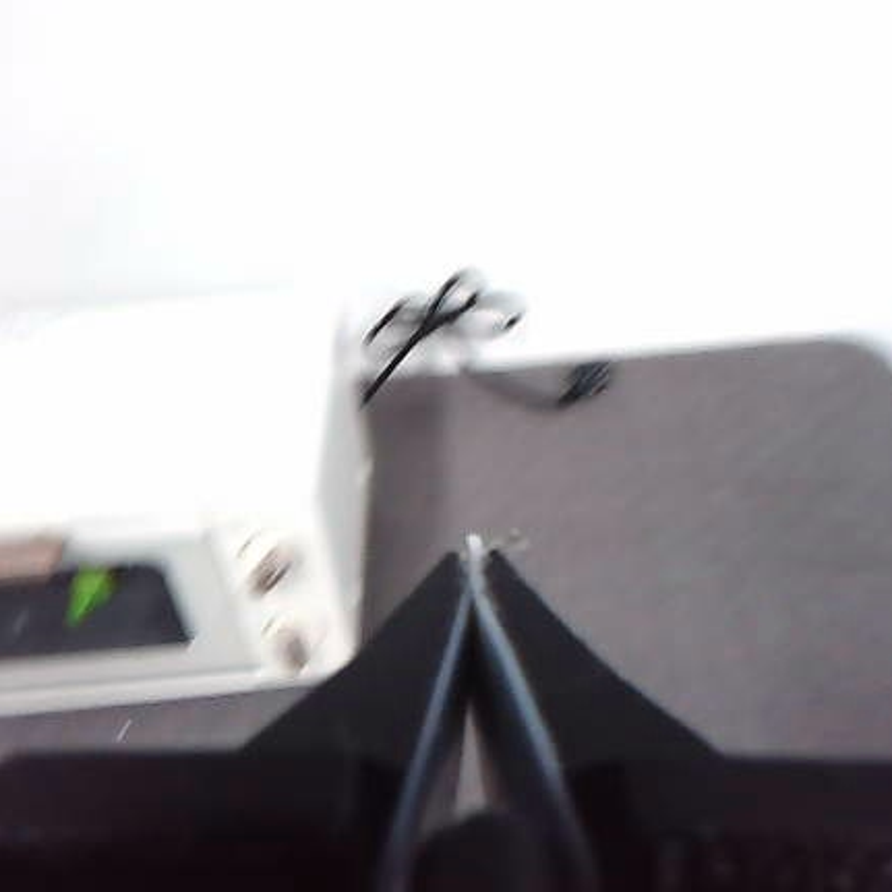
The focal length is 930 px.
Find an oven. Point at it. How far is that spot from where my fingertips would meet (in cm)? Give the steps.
Where the fingertips would meet: pixel (483, 616), depth: about 12.3 cm
Oven: pixel (87, 497), depth: about 54.5 cm
Ahead = object depth - fingertip depth = 54.5 - 12.3 = 42.2 cm
Right of the fingertips: about -22.7 cm
Down from the fingertips: about 3.2 cm
Total distance = sqrt(ahead^2 + right^2 + down^2) = sqrt(42.2^2 + (-22.7)^2 + 3.2^2) = 48.0 cm
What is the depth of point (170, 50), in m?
0.74
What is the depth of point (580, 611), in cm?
71.6
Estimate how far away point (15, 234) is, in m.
0.83
